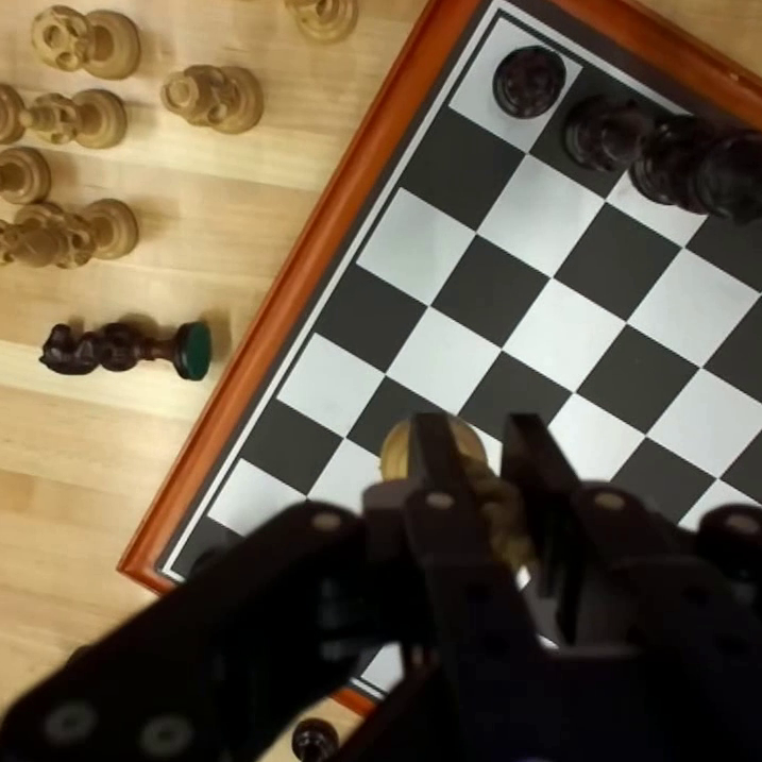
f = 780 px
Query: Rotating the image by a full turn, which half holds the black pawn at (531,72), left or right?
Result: right
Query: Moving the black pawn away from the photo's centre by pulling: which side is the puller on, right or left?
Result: right
